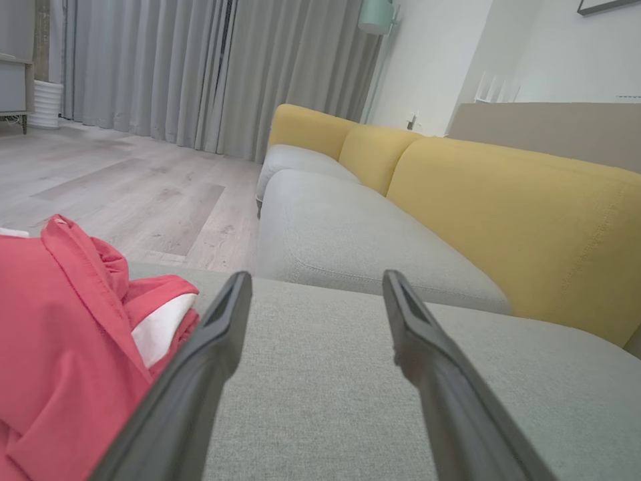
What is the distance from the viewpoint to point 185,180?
218.9cm

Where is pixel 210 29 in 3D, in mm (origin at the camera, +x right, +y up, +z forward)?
(-1032, 1990, 3089)

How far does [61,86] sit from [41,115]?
27.7cm

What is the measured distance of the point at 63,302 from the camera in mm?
189

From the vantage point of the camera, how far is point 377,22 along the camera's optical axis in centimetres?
278.5

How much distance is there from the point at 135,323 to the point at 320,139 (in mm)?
2660

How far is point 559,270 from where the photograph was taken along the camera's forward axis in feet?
2.37

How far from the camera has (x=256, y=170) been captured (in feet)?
10.21

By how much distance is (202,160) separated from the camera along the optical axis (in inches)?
116.61

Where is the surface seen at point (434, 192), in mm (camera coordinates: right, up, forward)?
(443, 188, 1287)

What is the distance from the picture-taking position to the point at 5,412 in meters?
0.15

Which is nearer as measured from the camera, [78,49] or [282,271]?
[282,271]

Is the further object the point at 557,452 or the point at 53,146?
the point at 53,146

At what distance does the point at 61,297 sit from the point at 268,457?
6.50 inches

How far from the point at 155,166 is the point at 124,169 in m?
0.29

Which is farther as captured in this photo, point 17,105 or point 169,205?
point 17,105

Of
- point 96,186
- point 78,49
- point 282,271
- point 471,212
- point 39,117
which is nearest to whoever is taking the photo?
point 282,271

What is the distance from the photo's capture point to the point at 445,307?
1.702 ft

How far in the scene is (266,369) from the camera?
278 millimetres

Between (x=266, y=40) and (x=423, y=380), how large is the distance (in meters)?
3.73

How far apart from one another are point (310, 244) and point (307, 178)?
720mm

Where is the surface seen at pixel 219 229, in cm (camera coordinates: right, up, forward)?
(-48.3, 5.2, 155.9)

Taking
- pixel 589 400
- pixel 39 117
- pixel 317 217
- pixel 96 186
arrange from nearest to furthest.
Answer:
1. pixel 589 400
2. pixel 317 217
3. pixel 96 186
4. pixel 39 117
